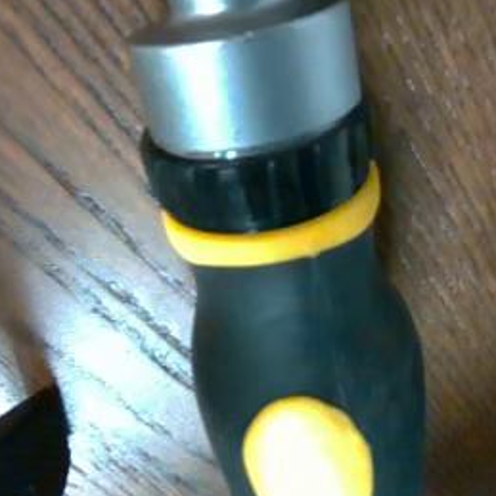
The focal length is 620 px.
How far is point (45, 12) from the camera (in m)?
0.068
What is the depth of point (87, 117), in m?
0.075
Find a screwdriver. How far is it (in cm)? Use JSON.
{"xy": [257, 144], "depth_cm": 5.7}
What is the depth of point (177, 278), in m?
0.090
